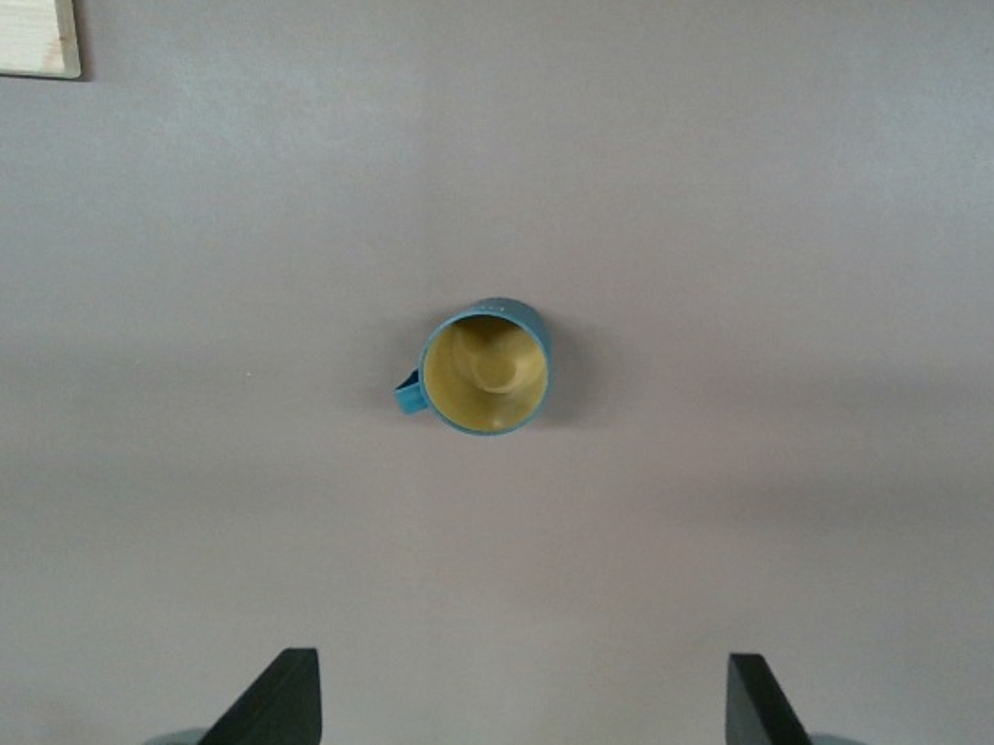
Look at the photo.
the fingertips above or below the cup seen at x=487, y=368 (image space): below
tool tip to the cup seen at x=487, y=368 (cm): 39
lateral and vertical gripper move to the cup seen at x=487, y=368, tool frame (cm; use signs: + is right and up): (-5, 5)
